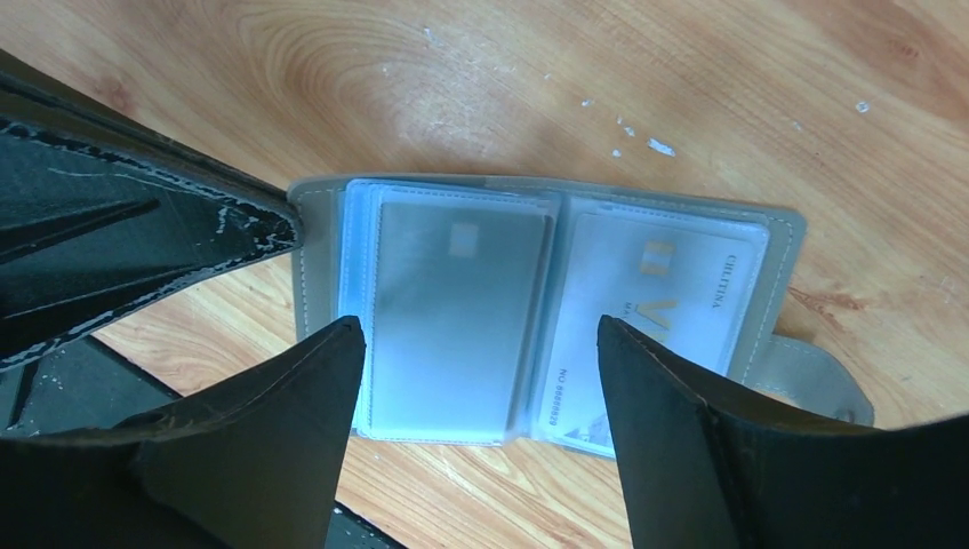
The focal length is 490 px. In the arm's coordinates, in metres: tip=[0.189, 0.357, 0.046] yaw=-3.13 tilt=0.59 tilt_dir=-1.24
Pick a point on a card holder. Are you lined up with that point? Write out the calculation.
Card holder: pixel (479, 265)
Where the gripper would land: (468, 317)
Error right in the picture ≈ 0.004 m
Error up in the picture ≈ 0.018 m
Picture right, in the arm's axes = (cos(yaw), sin(yaw)) = (cos(-3.13), sin(-3.13)) = (-1.000, -0.012)
Picture up, in the arm's axes = (-sin(yaw), cos(yaw)) = (0.012, -1.000)
Move = error right * picture right + error up * picture up = 0.004 * (-1.000, -0.012) + 0.018 * (0.012, -1.000) = (-0.004, -0.018) m
Target = tip + move = (0.189, 0.357) + (-0.004, -0.018) = (0.185, 0.339) m
Length of the move = sqrt((-0.004)^2 + (-0.018)^2) = 0.018 m
Lined up (within 0.02 m)? 0.018 < 0.02, so yes
